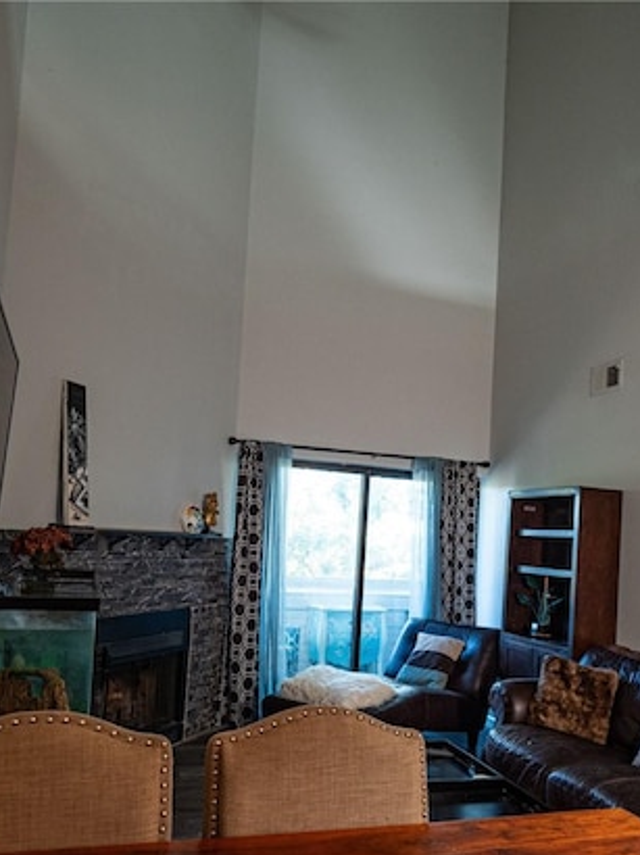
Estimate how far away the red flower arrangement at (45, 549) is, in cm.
307.8
